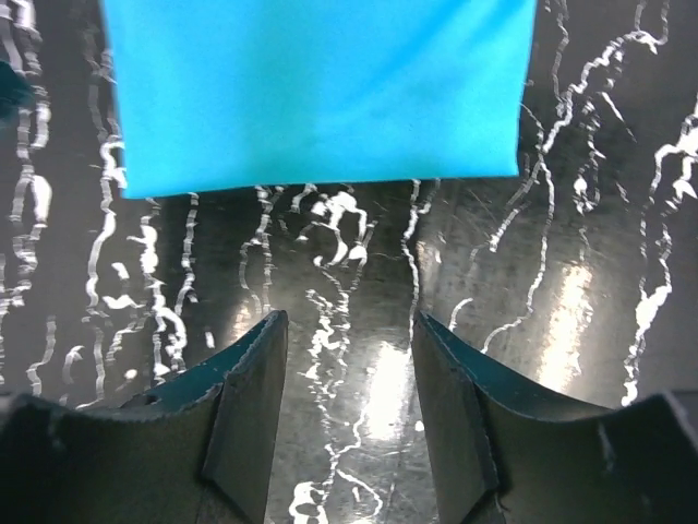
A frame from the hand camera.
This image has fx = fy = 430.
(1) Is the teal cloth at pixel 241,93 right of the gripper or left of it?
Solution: left
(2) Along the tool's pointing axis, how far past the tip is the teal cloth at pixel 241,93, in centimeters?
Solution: 12.4
